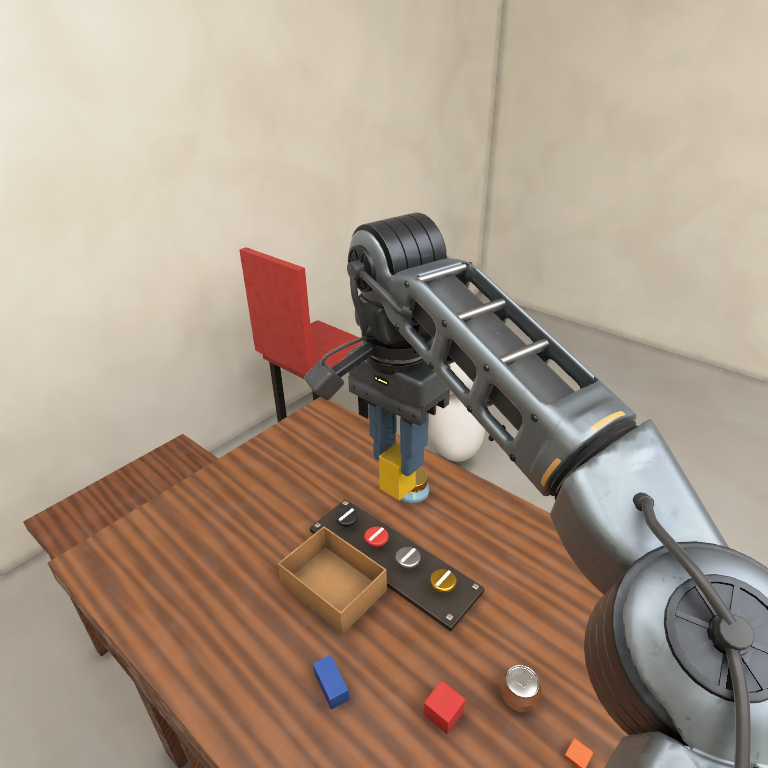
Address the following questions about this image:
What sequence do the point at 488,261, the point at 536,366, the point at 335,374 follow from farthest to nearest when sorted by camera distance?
the point at 488,261 > the point at 335,374 > the point at 536,366

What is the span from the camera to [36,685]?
162.7cm

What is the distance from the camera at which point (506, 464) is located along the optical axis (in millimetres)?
2378

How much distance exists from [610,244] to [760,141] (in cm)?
78.9

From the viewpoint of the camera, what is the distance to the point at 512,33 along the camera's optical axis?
2945 millimetres

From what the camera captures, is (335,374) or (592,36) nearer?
(335,374)

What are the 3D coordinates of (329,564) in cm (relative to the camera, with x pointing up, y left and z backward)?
(-32.5, 9.8, -103.6)

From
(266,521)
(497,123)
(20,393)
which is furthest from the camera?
(497,123)

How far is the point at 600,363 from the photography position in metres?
3.030

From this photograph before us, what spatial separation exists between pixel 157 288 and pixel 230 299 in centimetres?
31.8

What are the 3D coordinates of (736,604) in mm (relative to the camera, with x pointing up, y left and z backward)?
(-109, -174, -285)

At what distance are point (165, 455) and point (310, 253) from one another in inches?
48.02

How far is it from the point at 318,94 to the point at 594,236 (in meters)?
1.679

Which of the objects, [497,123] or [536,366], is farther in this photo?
[497,123]

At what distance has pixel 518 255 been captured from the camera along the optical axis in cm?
347.4

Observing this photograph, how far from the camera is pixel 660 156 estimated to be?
8.995 ft

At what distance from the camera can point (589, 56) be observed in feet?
9.048

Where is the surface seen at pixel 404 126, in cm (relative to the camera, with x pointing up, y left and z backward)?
(119.9, -9.5, -268.2)

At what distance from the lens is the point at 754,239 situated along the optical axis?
2634 millimetres

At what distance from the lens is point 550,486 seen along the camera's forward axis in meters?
0.385

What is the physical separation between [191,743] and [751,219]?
2.921 metres

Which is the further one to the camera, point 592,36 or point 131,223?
point 592,36

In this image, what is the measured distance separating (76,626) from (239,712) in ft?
4.083
